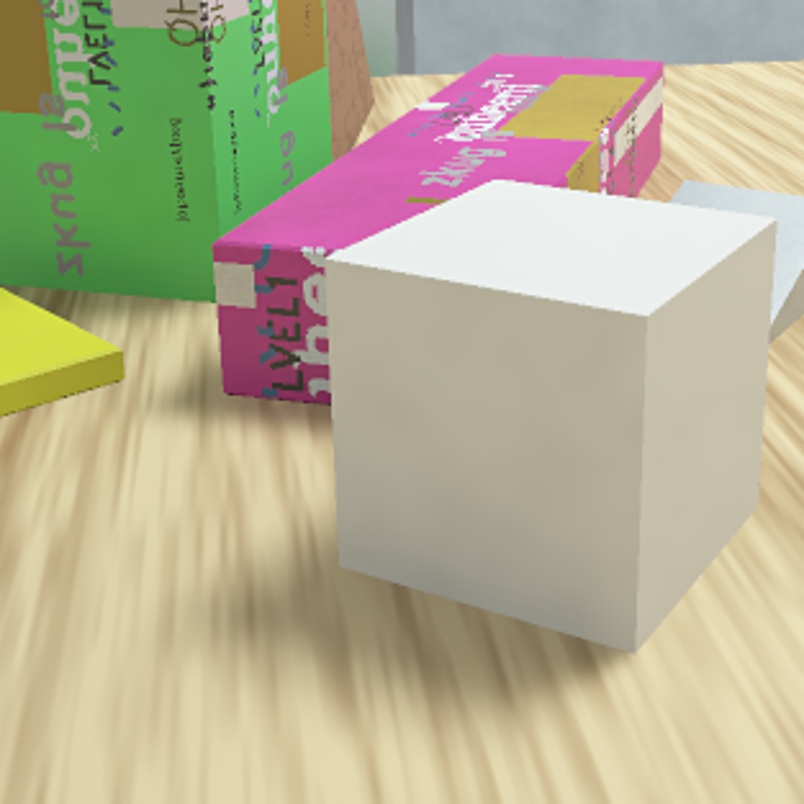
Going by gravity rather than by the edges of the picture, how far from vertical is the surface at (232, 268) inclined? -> about 0 degrees
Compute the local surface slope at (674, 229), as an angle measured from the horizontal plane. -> about 0 degrees
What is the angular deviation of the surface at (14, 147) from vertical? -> about 0 degrees
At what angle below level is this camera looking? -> about 23 degrees
